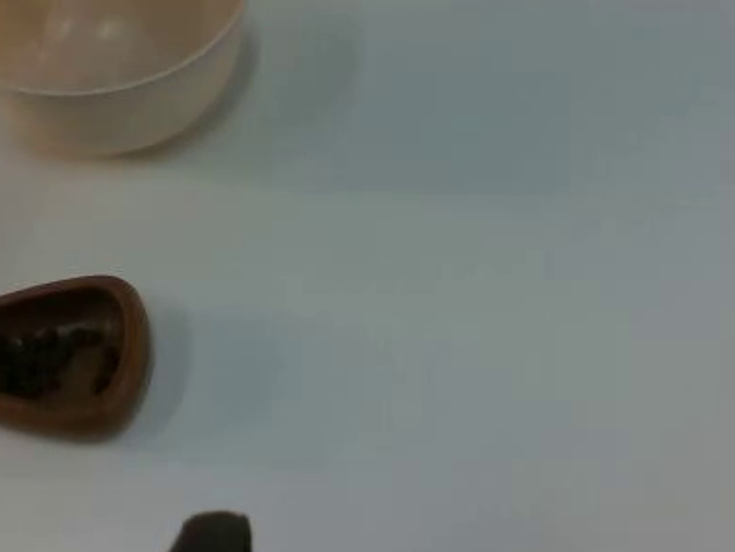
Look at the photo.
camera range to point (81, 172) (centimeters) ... 55.3
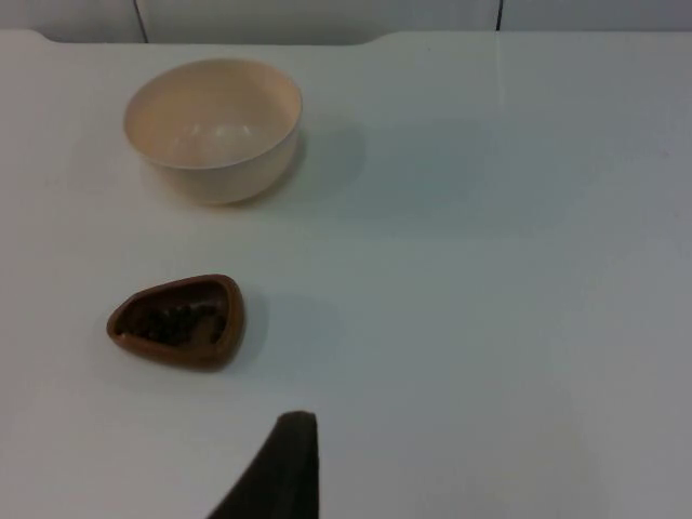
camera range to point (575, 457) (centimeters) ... 40.4
